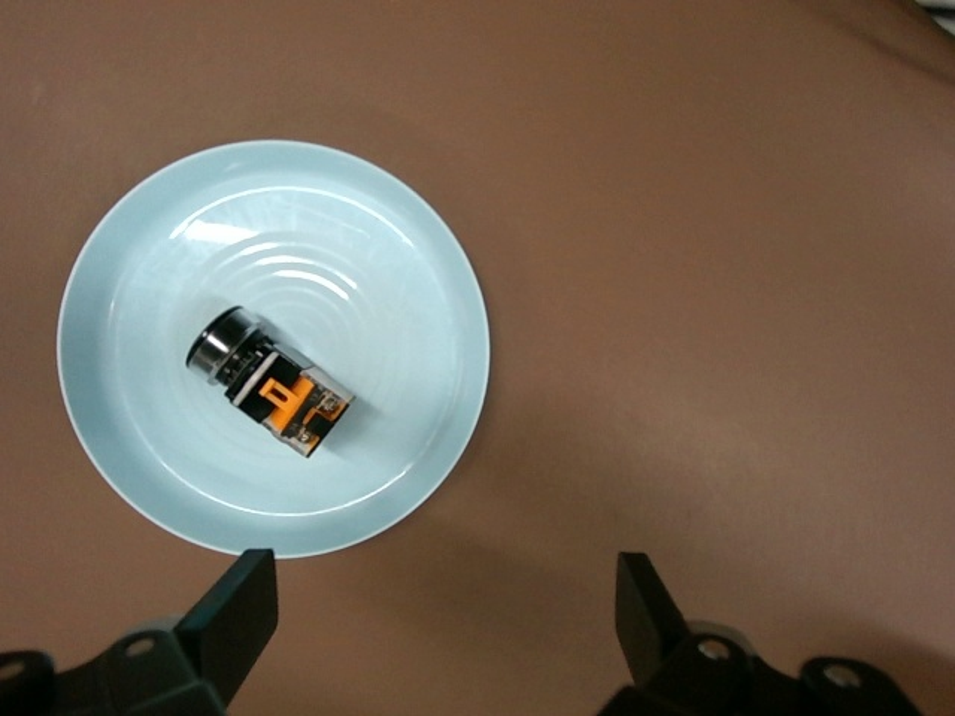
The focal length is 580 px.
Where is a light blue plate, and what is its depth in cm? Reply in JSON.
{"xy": [296, 231], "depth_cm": 27.0}
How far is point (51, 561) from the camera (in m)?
0.266
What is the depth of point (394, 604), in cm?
28.7
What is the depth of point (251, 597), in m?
0.135
